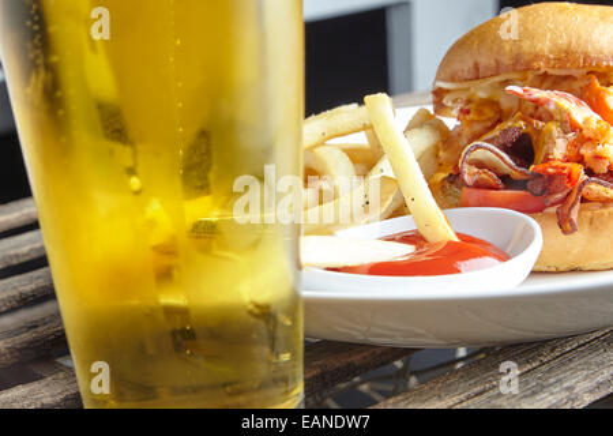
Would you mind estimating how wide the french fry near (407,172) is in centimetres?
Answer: 1.2cm
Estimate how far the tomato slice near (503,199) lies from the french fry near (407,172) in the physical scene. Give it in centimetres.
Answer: 7.8cm
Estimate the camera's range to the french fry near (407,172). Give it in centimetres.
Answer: 55.6cm
